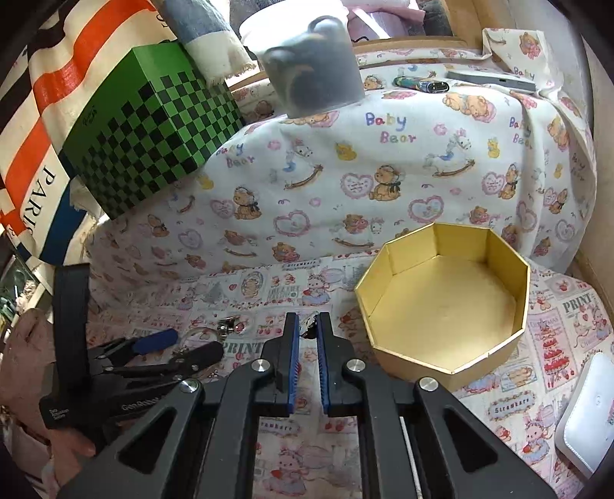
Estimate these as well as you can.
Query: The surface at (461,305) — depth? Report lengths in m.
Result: about 0.149 metres
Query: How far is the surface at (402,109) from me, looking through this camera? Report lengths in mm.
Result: about 137 millimetres
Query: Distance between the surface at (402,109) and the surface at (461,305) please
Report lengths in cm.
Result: about 15.3 centimetres
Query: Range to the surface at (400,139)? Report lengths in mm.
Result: about 151 millimetres
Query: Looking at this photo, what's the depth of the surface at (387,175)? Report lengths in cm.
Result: about 18.2 centimetres
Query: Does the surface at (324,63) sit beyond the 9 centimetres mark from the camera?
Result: yes
